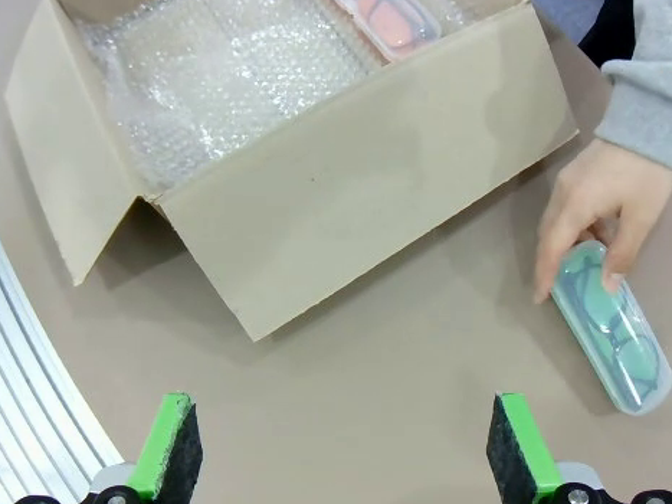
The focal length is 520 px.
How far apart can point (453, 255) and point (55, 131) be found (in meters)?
0.357

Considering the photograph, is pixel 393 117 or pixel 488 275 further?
pixel 488 275

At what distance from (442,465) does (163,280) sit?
0.283m

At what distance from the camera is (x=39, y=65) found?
0.394 meters

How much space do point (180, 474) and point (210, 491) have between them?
0.324 meters

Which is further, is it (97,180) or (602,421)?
(602,421)

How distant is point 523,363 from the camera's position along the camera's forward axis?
1.367ft

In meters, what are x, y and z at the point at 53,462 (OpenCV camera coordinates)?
(-0.350, 0.250, 0.535)

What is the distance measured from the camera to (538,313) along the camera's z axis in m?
0.426

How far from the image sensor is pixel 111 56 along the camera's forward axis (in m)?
0.450

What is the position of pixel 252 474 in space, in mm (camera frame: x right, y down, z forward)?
(-71, 181, 397)

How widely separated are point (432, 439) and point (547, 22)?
0.446 meters

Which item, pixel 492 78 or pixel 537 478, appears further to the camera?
pixel 492 78

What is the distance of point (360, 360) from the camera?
418 mm

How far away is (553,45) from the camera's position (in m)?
0.492

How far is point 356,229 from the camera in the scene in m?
0.392

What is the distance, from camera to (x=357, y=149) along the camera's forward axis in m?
0.375

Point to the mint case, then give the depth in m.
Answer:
(615, 333), 0.395 m
